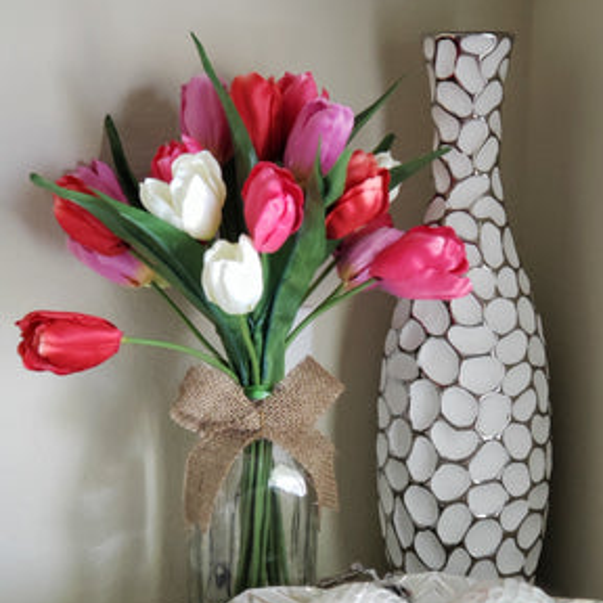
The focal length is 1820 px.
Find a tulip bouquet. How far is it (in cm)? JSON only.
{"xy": [246, 269], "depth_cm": 97.2}
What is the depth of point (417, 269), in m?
1.024
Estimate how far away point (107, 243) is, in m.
1.031
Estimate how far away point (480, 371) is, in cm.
109.3
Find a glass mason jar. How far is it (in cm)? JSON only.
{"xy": [254, 532], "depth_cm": 106.9}
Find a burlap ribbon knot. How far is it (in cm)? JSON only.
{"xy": [252, 423], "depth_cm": 105.3}
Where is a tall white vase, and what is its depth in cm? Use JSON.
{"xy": [465, 359], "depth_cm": 109.3}
